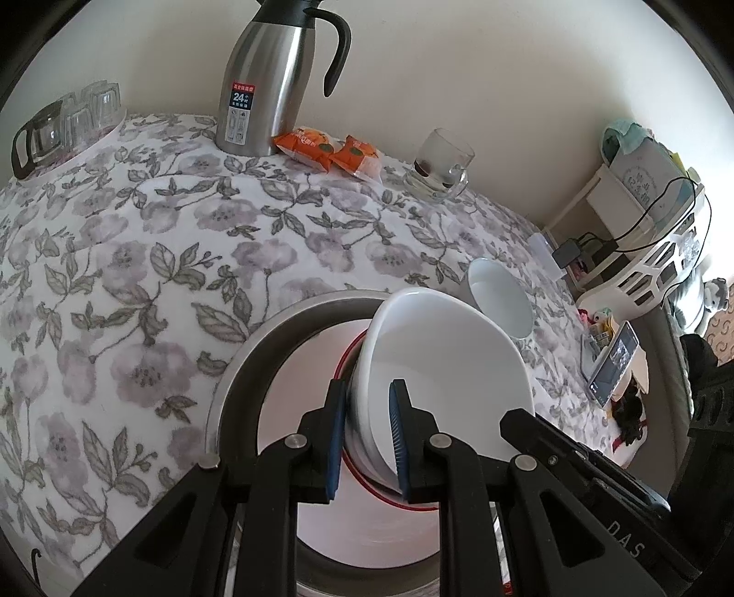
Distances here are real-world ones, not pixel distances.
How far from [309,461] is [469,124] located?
617 millimetres

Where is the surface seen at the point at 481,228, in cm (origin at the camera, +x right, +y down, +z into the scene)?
(21.5, -16.3, 47.4)

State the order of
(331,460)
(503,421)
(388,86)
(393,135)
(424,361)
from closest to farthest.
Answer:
(331,460), (503,421), (424,361), (388,86), (393,135)

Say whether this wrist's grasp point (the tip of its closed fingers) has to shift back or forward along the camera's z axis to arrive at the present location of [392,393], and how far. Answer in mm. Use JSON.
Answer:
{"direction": "back", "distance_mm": 21}

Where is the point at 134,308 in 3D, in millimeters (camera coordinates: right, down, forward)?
(-209, -7, 191)

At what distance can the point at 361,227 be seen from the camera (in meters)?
0.346

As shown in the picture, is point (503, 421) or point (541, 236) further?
point (541, 236)

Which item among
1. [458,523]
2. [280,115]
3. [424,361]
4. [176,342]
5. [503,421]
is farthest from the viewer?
[280,115]

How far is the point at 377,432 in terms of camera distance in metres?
0.163

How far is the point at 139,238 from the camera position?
0.220 meters

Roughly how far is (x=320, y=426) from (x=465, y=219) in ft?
1.546

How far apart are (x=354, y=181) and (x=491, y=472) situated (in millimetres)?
407

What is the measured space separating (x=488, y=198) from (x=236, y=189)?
543 millimetres

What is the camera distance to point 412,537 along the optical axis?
142 millimetres

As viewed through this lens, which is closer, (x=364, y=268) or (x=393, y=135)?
(x=364, y=268)

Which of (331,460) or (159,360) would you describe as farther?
(159,360)

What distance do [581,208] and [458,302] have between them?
0.750 meters

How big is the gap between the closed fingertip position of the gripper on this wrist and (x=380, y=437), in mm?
52

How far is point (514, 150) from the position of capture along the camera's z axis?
19.18 inches

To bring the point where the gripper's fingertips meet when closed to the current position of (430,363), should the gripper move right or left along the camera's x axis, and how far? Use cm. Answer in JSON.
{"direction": "right", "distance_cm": 4.0}

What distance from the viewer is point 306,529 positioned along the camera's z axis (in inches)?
4.87

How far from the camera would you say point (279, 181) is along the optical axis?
0.331 meters

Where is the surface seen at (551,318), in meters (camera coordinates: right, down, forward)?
(0.337, 0.004, 0.431)

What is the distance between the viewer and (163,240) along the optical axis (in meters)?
0.232

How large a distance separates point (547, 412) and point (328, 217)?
1.295 ft

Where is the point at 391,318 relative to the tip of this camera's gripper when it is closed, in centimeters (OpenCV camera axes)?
(1.3, -3.3, 1.1)

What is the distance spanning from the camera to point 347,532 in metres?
0.132
